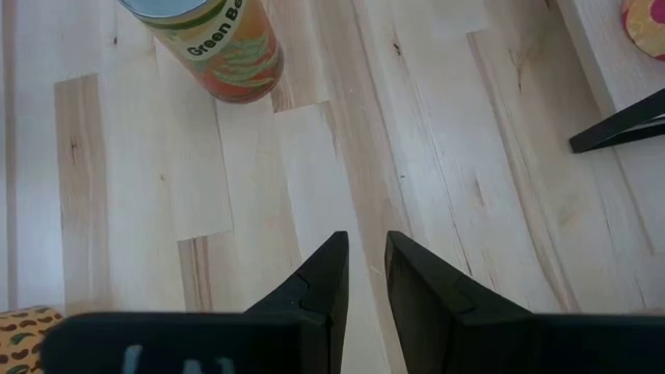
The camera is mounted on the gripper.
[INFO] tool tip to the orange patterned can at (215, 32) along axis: 0.10m.
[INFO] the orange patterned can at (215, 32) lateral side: Left.
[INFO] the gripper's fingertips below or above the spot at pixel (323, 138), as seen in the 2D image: Below.
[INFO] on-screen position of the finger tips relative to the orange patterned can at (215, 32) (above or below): Below.
